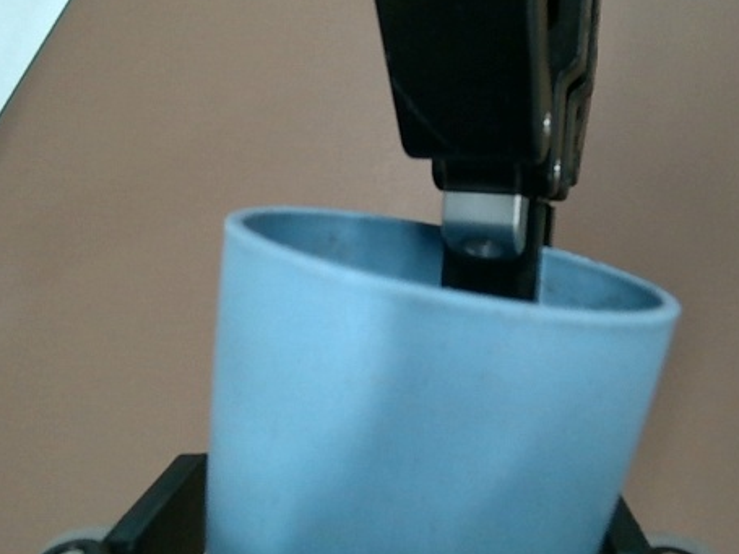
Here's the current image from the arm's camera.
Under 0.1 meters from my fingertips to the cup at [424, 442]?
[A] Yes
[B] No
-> [A]
